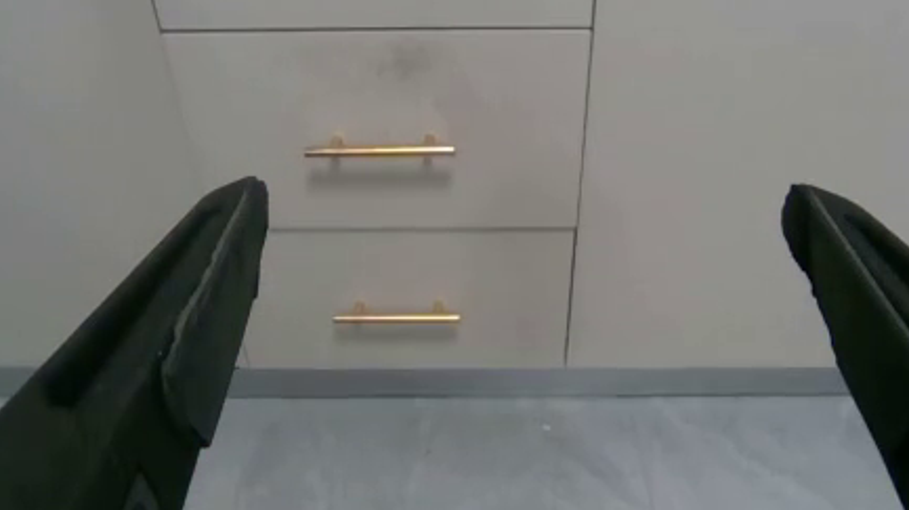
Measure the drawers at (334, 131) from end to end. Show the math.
Real size ~ 39.6 cm
Endpoints: (189, 131), (580, 131)
Size in pixels = 580 - 189 = 391 px
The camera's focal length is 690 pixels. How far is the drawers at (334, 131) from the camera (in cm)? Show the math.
Distance = focal length * real size / size in pixels = 690 * 39.6 / 391 = 69.9 cm
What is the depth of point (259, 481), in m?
0.871
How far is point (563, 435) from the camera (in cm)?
90.3
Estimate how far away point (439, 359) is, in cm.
90.5
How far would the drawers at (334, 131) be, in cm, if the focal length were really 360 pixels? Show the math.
Distance = focal length * real size / size in pixels = 360 * 39.6 / 391 = 36.5 cm
